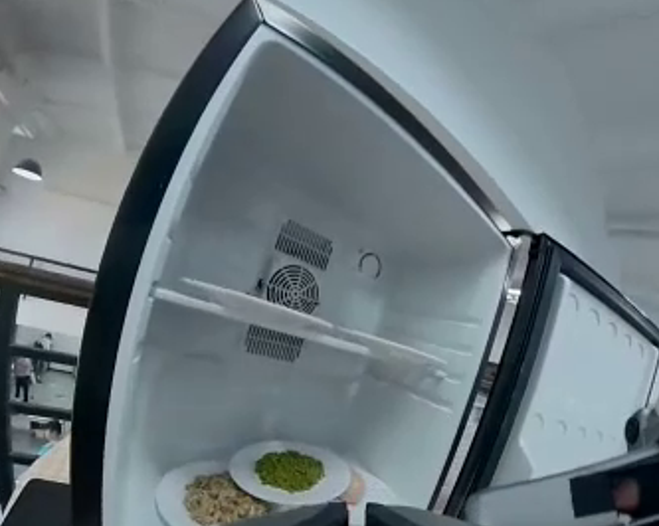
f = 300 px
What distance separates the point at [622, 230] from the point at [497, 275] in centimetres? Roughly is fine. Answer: approx 441 cm
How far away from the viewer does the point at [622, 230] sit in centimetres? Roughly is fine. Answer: Somewhere near 299 cm.
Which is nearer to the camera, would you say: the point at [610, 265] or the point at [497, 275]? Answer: The closer one is the point at [497, 275].
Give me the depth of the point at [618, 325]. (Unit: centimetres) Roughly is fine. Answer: Close to 36 cm.
